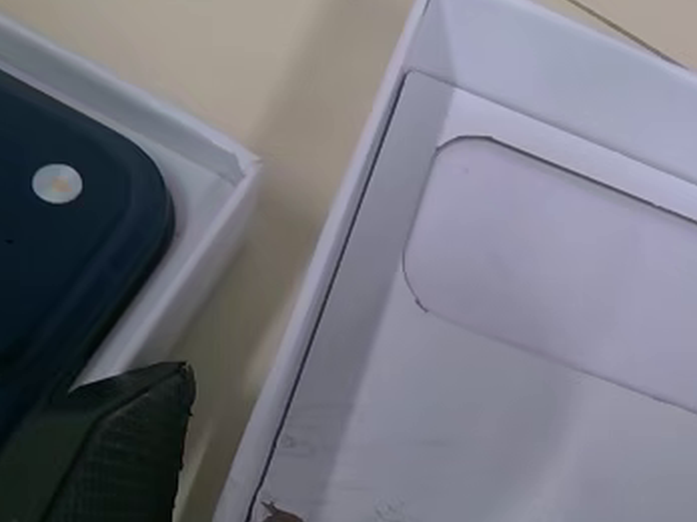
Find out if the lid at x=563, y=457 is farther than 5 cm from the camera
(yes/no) yes
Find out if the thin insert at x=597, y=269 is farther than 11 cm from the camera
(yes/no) yes
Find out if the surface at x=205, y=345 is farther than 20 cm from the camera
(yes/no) no
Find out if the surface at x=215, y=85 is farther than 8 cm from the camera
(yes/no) yes
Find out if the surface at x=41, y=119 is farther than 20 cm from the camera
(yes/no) no
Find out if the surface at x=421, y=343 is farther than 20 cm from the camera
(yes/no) no
